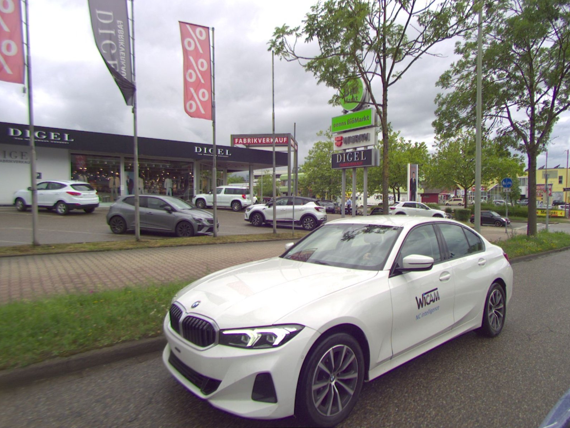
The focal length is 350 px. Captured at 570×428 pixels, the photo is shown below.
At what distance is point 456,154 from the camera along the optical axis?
46.1m

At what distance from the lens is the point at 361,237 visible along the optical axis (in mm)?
4942

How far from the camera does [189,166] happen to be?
31827 millimetres

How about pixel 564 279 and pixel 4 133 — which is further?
pixel 4 133

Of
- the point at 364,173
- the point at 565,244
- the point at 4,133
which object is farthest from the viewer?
the point at 364,173

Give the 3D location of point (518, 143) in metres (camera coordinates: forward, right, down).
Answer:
(16.60, 11.30, -3.28)

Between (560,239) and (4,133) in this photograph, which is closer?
(560,239)

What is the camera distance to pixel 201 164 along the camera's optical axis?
1278 inches

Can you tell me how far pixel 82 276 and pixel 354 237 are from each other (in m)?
5.09

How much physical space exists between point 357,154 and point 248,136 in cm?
1124

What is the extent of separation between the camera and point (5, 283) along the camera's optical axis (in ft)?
20.0

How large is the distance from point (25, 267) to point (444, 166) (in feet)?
154

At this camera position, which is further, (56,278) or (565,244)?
(565,244)

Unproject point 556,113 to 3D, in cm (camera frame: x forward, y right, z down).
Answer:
(1336, 1064, -376)

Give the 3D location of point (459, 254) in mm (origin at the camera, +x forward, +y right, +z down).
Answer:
(4179, 2104, 465)

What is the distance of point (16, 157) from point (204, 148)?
10.6 metres

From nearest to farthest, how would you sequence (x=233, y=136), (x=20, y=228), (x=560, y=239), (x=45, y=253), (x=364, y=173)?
(x=45, y=253), (x=20, y=228), (x=560, y=239), (x=233, y=136), (x=364, y=173)

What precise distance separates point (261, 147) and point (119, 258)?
24.4 m

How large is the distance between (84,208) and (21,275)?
1352cm

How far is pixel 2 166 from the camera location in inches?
790

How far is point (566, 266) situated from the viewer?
371 inches

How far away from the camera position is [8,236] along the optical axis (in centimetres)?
1145

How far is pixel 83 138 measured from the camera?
21.0 m
